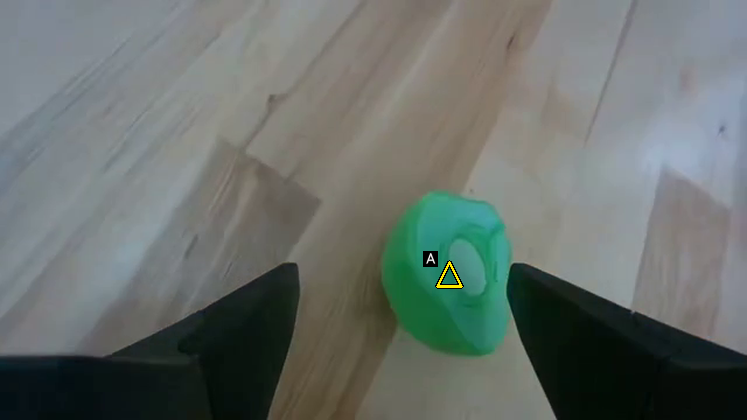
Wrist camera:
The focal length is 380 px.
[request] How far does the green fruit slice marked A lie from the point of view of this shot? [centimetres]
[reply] It's about 11.9 cm away.
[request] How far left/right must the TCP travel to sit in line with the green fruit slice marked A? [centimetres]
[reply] Maybe 1.3 cm right.
